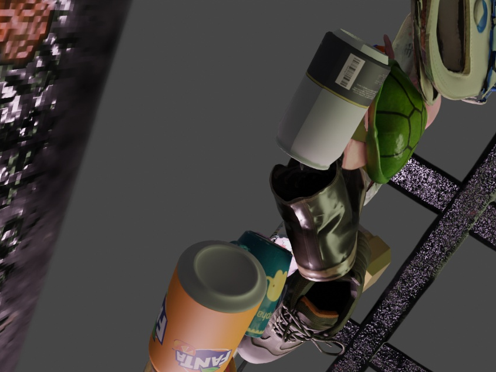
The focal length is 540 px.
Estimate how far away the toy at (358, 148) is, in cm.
63.1
